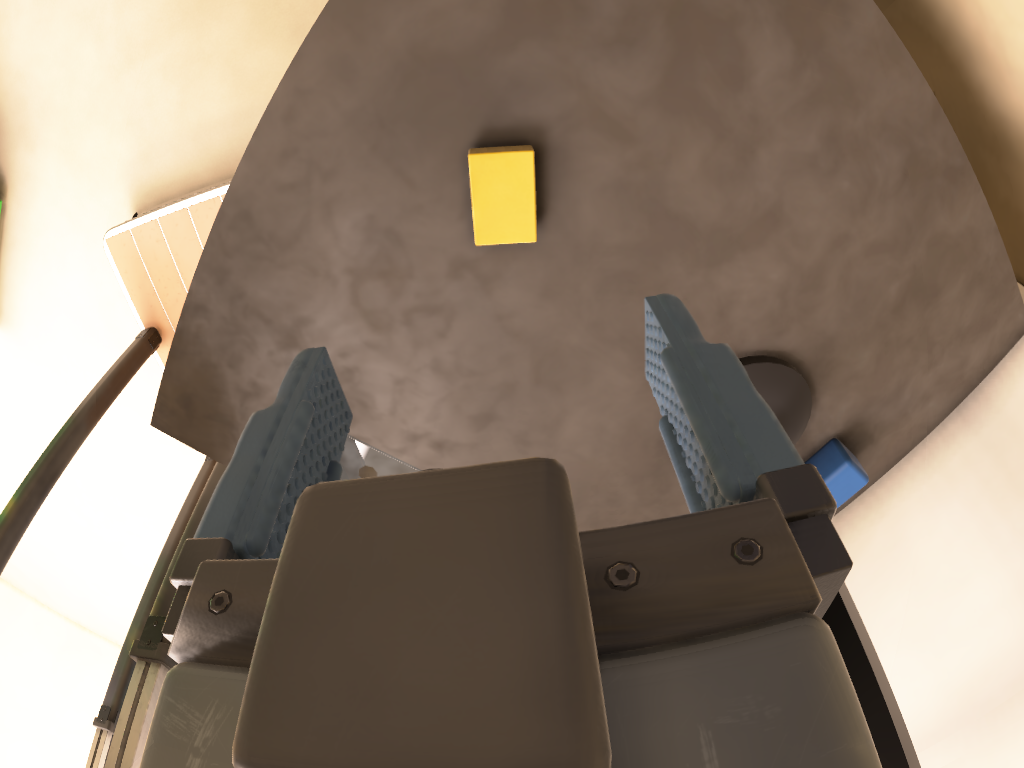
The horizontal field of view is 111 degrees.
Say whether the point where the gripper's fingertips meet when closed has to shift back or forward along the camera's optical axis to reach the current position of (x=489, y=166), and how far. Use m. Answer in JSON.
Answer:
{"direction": "forward", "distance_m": 0.115}

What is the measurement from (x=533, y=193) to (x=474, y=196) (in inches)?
1.30

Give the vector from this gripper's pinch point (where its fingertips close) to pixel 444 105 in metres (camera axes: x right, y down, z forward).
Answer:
(-0.031, -0.148, 0.109)

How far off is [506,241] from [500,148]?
0.054 m

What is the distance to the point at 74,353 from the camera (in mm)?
1292

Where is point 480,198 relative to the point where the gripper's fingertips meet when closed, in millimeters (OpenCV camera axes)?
(-11, -96, 125)

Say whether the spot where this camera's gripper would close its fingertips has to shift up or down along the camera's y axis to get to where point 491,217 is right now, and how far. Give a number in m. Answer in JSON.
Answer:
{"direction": "up", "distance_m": 0.087}

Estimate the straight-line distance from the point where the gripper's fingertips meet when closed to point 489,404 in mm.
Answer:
235

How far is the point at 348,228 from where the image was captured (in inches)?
12.07

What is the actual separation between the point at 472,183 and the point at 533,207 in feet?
0.121

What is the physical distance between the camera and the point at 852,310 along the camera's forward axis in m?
0.354

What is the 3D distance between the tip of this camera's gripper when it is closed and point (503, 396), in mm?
230

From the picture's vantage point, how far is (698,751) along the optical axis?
0.146ft

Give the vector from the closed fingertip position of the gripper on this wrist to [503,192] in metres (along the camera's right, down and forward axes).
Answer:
(0.002, -0.099, 0.124)

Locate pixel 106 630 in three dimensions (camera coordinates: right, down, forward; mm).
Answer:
(-2614, 1589, 2448)

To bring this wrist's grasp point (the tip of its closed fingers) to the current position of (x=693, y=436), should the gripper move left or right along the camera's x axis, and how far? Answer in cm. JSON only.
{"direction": "right", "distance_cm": 4.8}

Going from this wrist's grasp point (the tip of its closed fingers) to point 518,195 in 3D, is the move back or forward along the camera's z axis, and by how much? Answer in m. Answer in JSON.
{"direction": "forward", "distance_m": 0.125}

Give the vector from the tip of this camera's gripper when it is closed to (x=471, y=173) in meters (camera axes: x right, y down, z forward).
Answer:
(-0.015, -0.108, 0.116)

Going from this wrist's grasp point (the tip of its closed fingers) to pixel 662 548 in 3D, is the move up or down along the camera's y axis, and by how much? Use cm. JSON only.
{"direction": "down", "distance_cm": 3.0}

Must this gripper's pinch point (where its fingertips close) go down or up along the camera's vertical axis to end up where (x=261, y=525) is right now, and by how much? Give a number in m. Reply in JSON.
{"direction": "down", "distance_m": 0.036}
